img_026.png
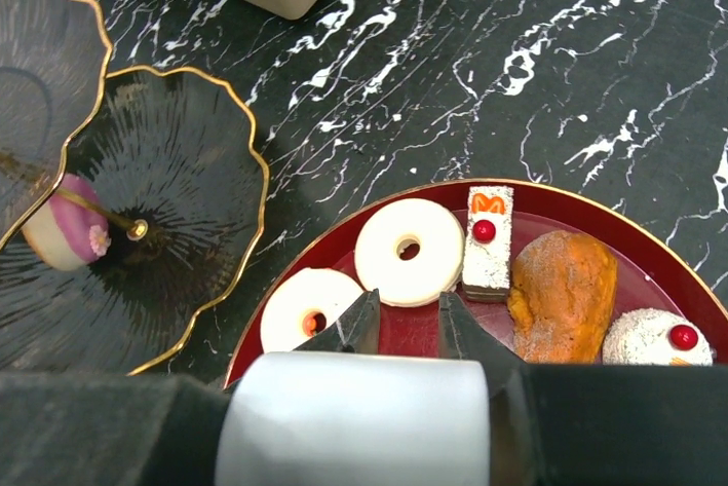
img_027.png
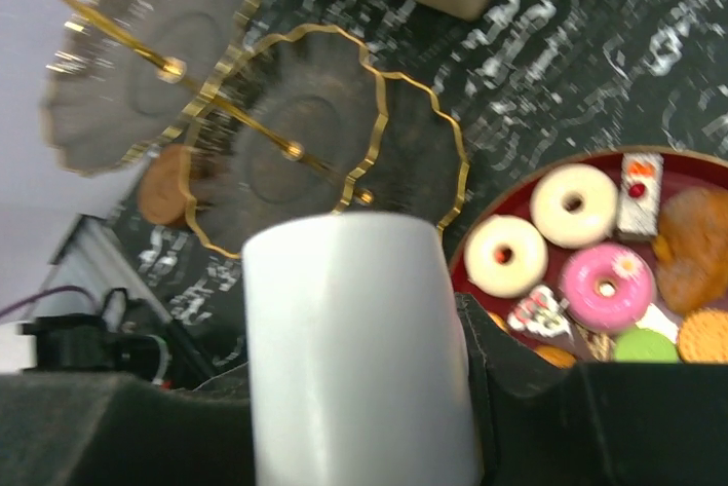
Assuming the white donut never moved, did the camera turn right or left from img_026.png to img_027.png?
left

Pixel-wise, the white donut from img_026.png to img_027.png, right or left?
right

